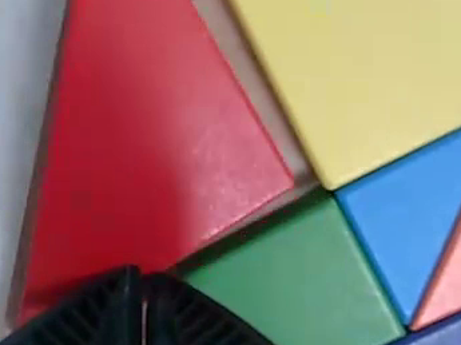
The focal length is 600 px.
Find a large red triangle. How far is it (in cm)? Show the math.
Location: (143, 149)
Edges: (54, 93), (263, 129)
Size in pixels = sqrt((263 - 54)^2 + (129 - 93)^2) = 212 px
Actual size: about 4.0 cm
Depth = focal length * actual size / size in pixels = 600 * 4.0 / 212 = 11.3 cm
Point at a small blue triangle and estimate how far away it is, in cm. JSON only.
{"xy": [410, 210], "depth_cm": 11.6}
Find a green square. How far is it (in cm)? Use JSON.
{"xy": [295, 284], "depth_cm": 12.2}
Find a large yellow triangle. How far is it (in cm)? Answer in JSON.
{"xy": [382, 16], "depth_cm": 10.5}
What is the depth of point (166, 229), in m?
0.12
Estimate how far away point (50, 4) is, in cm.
11.1
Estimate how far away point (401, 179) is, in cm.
11.4
